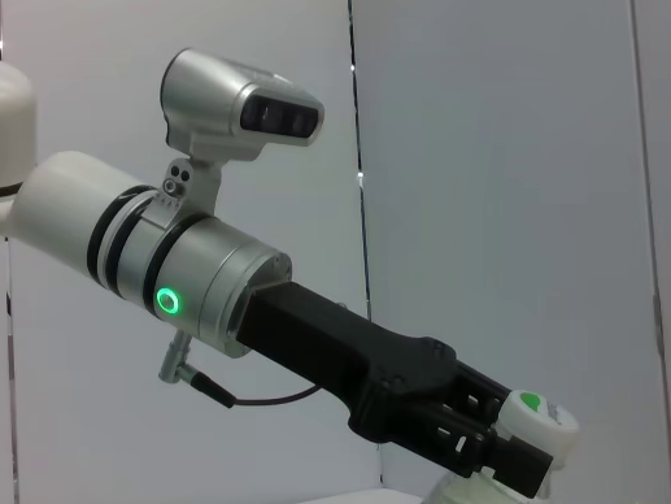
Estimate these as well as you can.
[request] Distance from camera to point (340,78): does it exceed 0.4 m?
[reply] yes
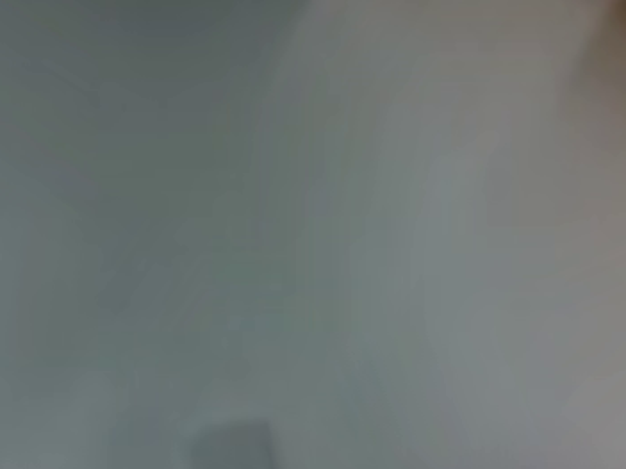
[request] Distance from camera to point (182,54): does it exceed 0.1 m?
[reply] yes
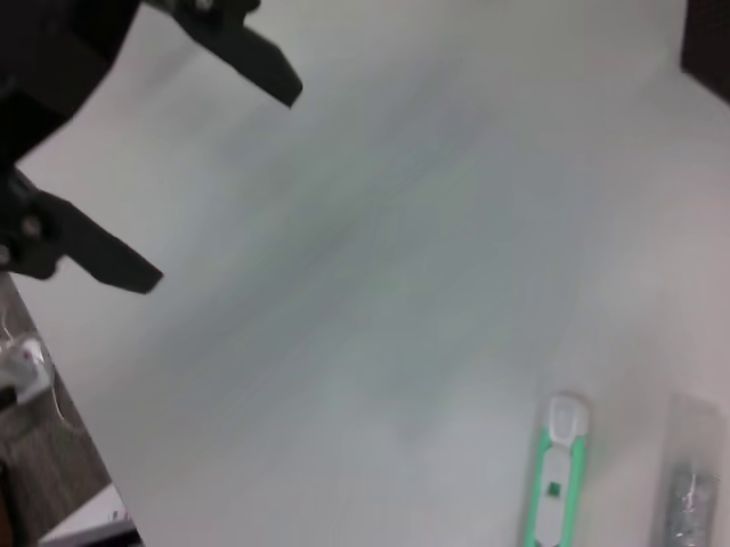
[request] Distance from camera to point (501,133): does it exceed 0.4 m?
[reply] no
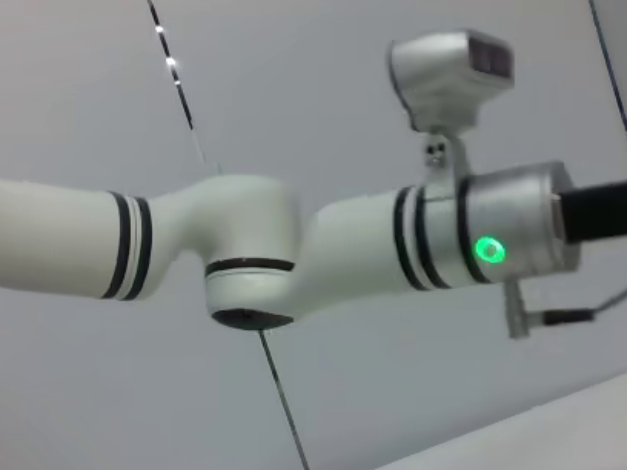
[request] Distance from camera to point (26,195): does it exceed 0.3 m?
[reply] yes
